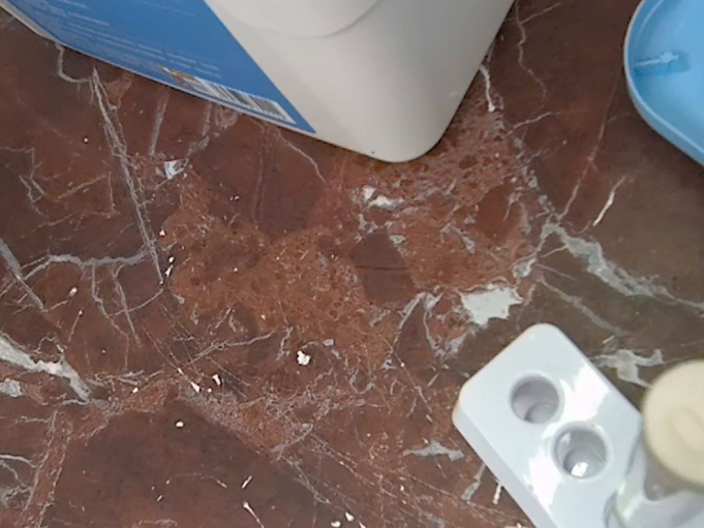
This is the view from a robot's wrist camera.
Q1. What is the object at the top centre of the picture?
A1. White plastic container with blue label

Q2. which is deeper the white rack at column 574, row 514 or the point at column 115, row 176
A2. Comparing the white rack at column 574, row 514 with the point at column 115, row 176, the object at greater depth is the point at column 115, row 176.

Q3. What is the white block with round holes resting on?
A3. The white block is on a reddish-brown marbled surface.

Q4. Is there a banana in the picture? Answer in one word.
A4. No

